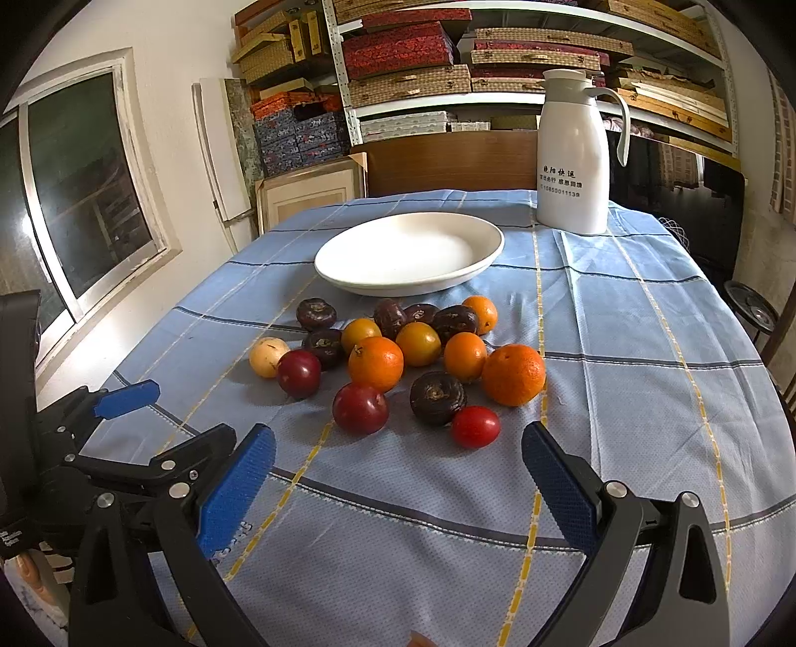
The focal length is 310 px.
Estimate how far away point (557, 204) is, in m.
0.441
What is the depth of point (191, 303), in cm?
45.4
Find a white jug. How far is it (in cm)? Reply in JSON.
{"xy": [573, 171], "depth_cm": 38.6}
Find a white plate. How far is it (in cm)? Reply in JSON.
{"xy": [404, 255], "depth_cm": 43.7}
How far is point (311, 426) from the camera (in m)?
0.230
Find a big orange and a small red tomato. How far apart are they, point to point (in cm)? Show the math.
Big orange: pixel (512, 376), depth ≈ 19.9 cm
Small red tomato: pixel (476, 425), depth ≈ 18.6 cm
Offset across the image ≈ 4.1 cm
Depth offset = 19.9 − 18.6 = 1.3 cm
Straight-line distance = √(offset across the image² + depth offset²) = √(4.1² + 1.3²) = 4.3 cm
